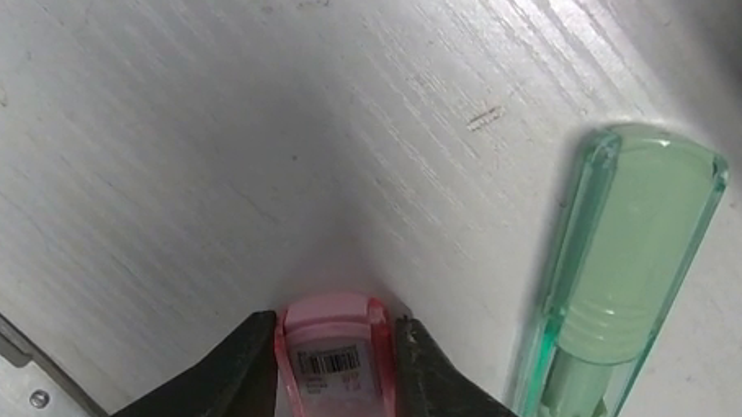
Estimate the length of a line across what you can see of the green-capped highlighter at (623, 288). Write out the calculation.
Actual span ~ 2.6 cm
Edges: (551, 257), (668, 308)
Span in pixels = sqrt((668 - 551)**2 + (308 - 257)**2) = 128 px
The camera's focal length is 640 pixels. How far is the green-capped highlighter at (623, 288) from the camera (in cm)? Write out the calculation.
Distance from the camera = focal length * actual span / span in pixels = 640 * 2.6 / 128 = 13.0 cm
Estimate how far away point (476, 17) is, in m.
0.122
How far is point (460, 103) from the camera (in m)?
0.129
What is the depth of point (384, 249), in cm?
14.2
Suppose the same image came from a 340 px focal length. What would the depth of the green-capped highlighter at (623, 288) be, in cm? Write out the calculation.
Distance from the camera = focal length * actual span / span in pixels = 340 * 2.6 / 128 = 6.9 cm
